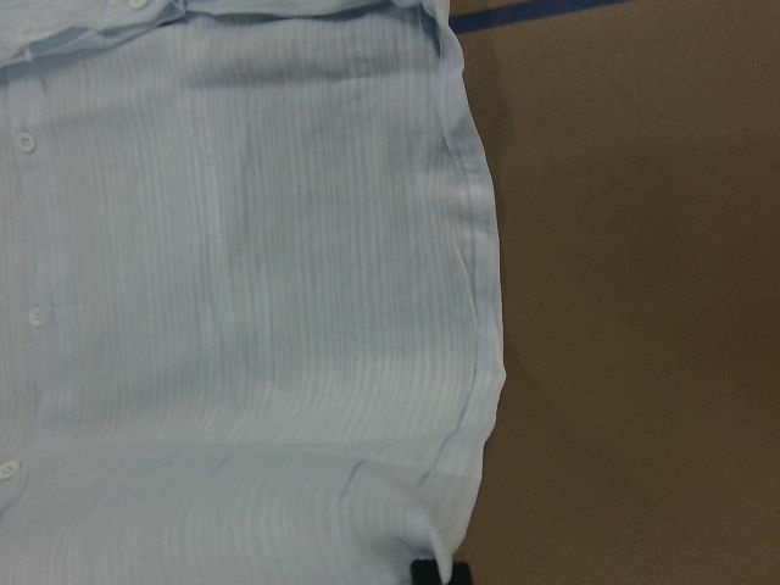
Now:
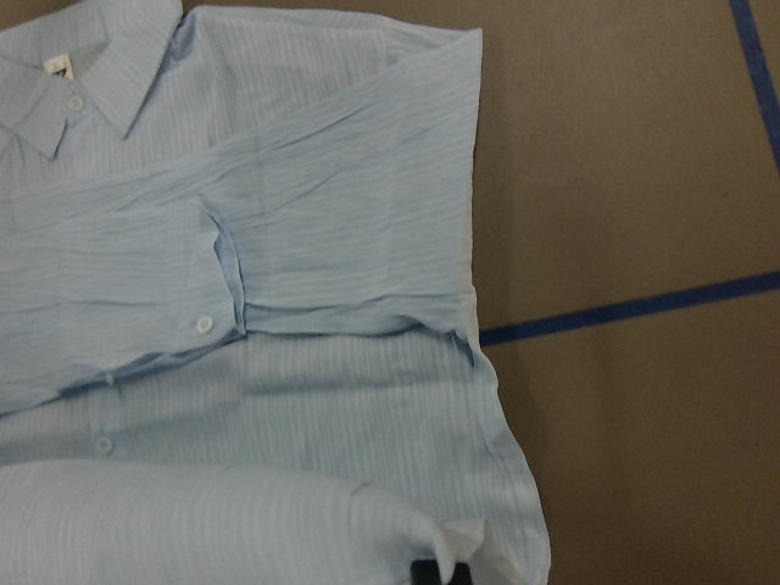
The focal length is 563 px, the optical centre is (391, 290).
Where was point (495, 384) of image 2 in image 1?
[461, 67]
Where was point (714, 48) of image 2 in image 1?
out of view
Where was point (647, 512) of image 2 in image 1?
[607, 216]
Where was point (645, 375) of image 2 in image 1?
[627, 69]
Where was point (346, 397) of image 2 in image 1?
[295, 88]
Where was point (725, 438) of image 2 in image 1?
[702, 138]
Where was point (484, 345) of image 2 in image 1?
[453, 31]
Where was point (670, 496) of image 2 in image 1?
[634, 200]
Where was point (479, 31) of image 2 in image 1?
out of view
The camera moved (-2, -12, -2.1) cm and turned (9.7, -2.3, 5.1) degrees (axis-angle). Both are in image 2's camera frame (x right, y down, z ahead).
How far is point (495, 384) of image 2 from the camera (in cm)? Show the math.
Match in image 1: (461, 67)
Lens distortion: small
With the camera's turn undone = (461, 67) rotated by (-9.7, 2.3, -5.1) degrees = (465, 164)
Disparity in y = 164 - 384 = -220 px
Pixels from centre = 164 - 290 = -126 px
Depth = (focal length · move down - pixels from centre · move ahead) / disparity = (563 · (-12) - (-126) · (-2.1)) / (-220) = (-6756 - 264.6) / (-220) = -7020.6 / (-220) = 31.9 cm
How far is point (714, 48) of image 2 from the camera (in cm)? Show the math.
Match in image 1: out of view, so can't triangulate
Depth ≈ 32.1 cm
